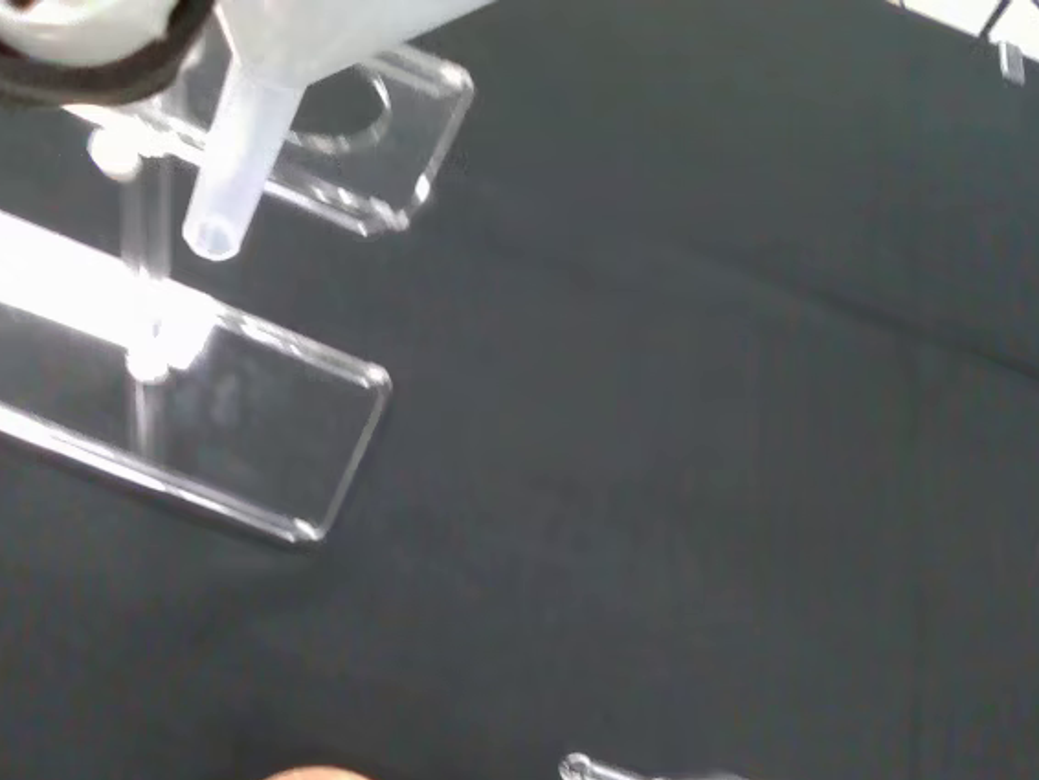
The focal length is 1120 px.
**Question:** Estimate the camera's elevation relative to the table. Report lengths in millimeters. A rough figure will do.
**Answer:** 432 millimeters

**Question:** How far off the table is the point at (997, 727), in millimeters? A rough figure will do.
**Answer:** 0 millimeters

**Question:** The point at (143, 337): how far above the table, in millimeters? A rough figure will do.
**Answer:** 23 millimeters

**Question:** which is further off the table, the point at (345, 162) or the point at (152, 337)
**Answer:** the point at (345, 162)

